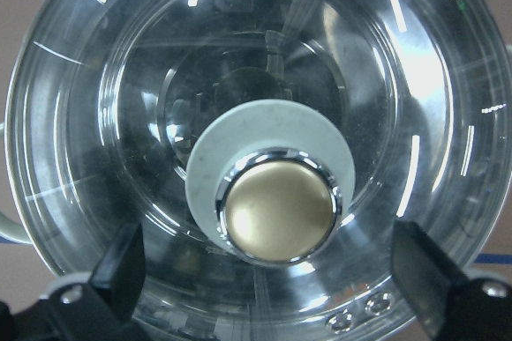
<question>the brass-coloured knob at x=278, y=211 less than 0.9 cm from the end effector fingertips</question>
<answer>No.</answer>
